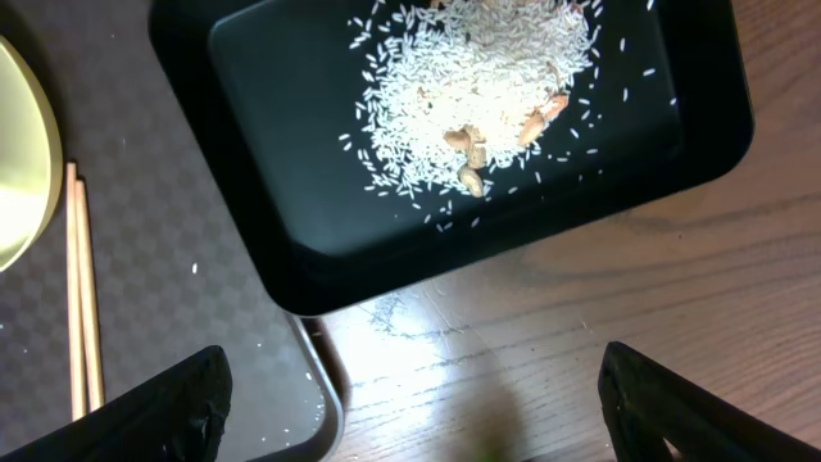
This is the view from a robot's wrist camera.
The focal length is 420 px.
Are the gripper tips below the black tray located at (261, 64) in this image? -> Yes
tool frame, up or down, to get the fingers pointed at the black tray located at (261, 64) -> Up
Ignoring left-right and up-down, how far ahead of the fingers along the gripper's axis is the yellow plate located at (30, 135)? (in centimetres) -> Around 17.4 centimetres
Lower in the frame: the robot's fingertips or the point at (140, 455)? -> The point at (140, 455)
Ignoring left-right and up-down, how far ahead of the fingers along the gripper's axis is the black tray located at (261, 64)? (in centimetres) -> Around 18.8 centimetres
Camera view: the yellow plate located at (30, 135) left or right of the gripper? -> Left
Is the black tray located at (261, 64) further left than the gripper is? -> Yes
